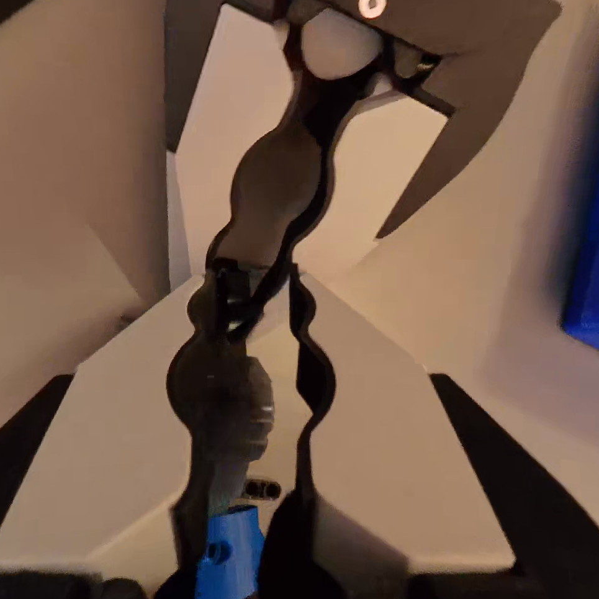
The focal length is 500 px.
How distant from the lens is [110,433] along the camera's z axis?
0.253ft

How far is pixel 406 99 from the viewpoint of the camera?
0.142 metres

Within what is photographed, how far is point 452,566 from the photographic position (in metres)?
0.063

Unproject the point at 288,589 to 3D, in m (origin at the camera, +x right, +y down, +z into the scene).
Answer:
(-0.005, 0.110, 0.185)

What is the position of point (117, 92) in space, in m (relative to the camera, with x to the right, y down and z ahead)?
(-0.070, -0.078, 0.188)

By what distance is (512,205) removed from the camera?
10.14 inches

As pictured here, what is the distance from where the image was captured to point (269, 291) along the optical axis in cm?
16.7

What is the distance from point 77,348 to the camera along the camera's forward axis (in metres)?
0.171

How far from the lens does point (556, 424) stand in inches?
9.89

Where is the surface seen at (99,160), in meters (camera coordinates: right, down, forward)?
(-0.075, -0.051, 0.183)

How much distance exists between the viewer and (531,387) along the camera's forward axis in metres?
0.248

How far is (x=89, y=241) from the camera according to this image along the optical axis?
0.582 ft

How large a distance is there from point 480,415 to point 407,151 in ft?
0.286

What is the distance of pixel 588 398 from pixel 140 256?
22.7 centimetres
